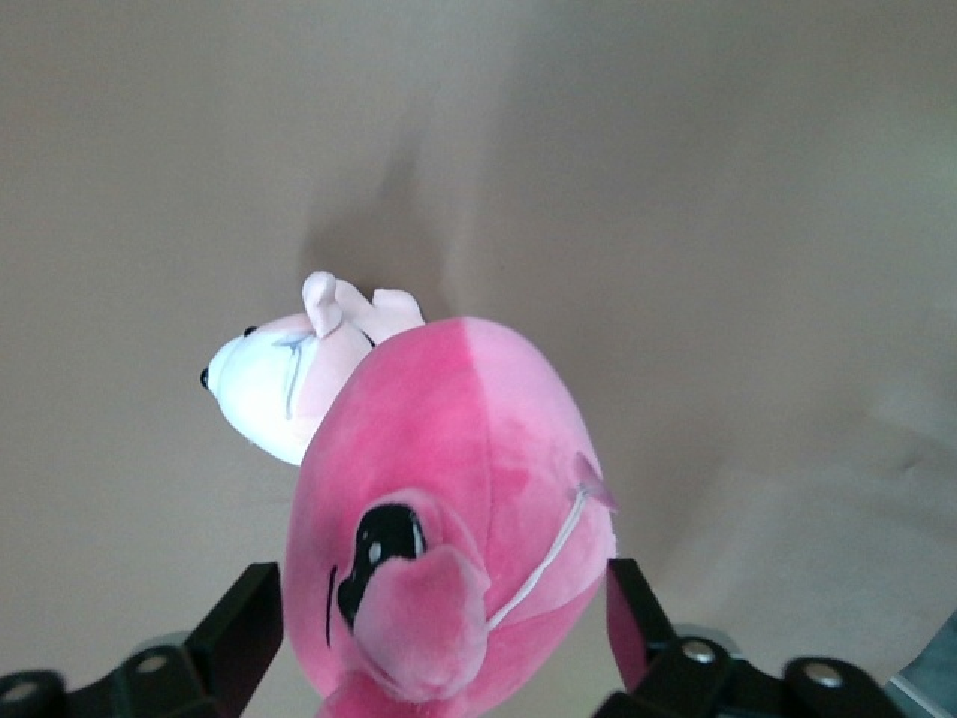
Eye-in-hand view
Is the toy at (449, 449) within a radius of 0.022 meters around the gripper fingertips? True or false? false
